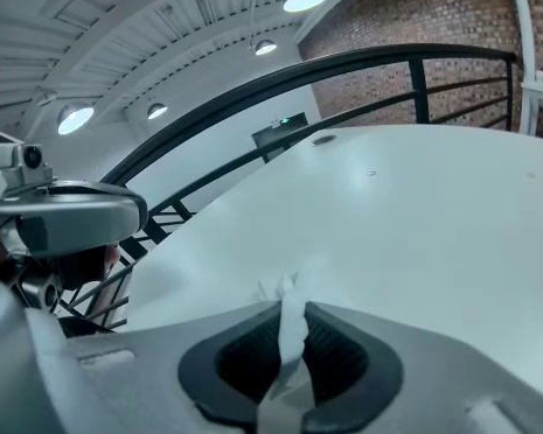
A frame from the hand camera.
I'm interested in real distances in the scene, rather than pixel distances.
- Distance (the point at x=373, y=155, the point at x=341, y=71): 509 millimeters
- d(the point at x=150, y=244, the point at x=253, y=274): 3603 millimeters
- shallower of the point at x=253, y=274 and the point at x=373, y=155: the point at x=253, y=274
- the point at x=341, y=71 depth value: 503 millimeters
- estimated depth of the point at x=150, y=244: 2984 millimeters
- the point at x=405, y=308 distance from viewpoint: 84 millimeters
- the point at x=411, y=123 depth from viewpoint: 2085 millimeters
- measured depth of the point at x=286, y=104: 4942 millimeters
